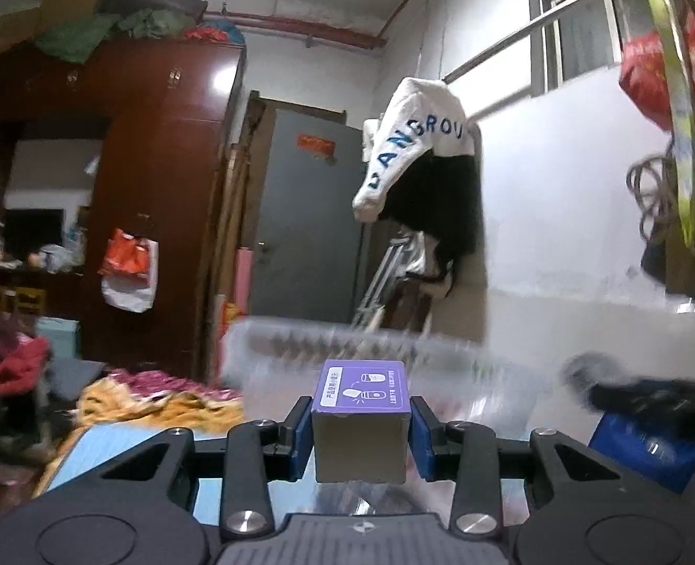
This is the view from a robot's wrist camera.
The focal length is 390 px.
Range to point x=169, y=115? 2.13 meters
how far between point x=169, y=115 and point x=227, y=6 1.30 meters
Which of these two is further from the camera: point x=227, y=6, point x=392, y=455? point x=227, y=6
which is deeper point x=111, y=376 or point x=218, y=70 point x=218, y=70
